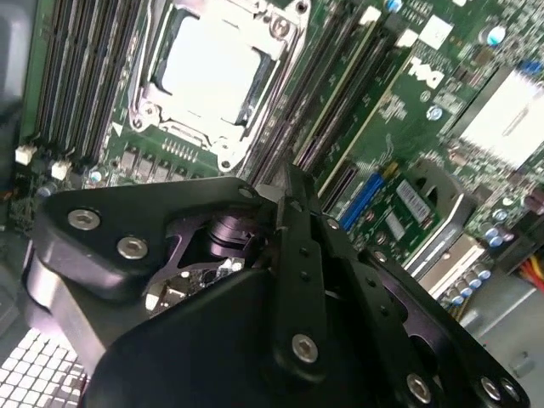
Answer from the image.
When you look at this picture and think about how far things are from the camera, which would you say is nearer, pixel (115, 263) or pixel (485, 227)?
pixel (115, 263)

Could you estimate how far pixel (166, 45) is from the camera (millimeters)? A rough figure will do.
169

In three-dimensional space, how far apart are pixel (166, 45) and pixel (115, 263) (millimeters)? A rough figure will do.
140

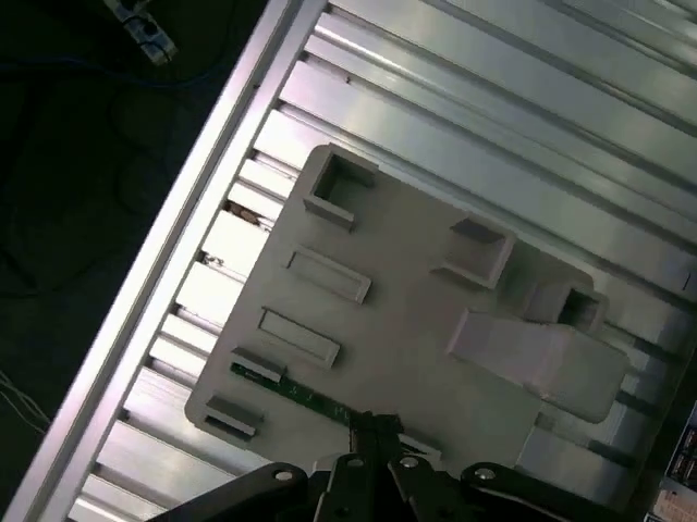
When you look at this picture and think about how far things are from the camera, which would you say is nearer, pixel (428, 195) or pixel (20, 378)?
pixel (428, 195)

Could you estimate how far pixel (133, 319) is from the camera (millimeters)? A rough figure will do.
299

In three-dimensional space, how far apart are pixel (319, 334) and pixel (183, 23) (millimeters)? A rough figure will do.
1184

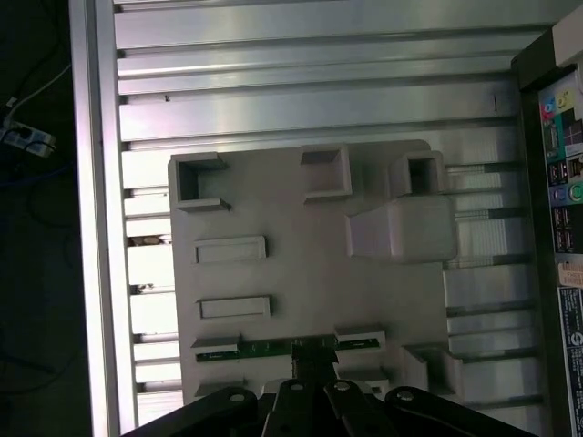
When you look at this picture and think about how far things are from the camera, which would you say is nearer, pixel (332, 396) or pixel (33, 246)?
pixel (332, 396)

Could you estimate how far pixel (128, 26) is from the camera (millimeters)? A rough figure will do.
305

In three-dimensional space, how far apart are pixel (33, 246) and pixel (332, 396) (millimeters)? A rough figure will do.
1283

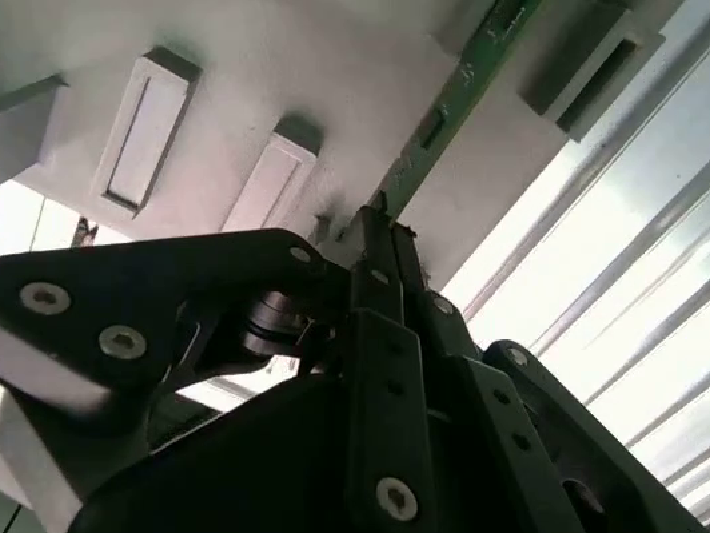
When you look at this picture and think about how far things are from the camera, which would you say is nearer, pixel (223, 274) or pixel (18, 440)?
pixel (18, 440)

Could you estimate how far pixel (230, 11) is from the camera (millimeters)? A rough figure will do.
167

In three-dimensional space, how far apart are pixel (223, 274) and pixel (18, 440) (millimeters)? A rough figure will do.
42

